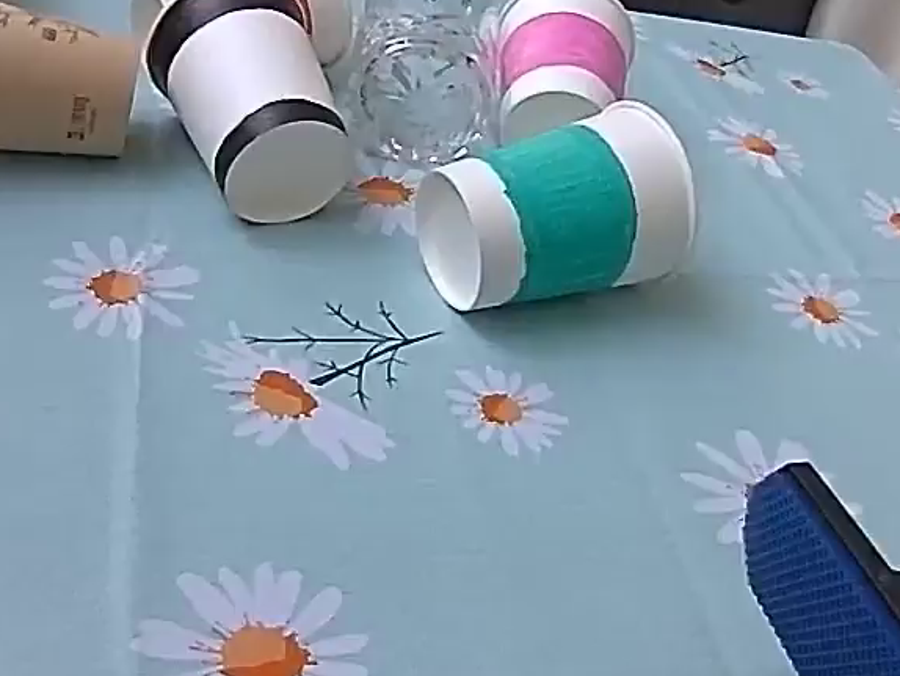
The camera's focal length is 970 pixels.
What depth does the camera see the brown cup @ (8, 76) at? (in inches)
14.3 in from the camera.
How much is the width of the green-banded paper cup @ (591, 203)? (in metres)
That'd be about 0.061 m.
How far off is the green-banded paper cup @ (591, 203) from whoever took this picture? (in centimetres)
Estimated at 34.5 cm.
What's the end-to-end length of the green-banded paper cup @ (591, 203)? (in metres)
Approximately 0.108 m.
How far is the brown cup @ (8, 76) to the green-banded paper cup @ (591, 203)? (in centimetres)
Around 22.9 cm.
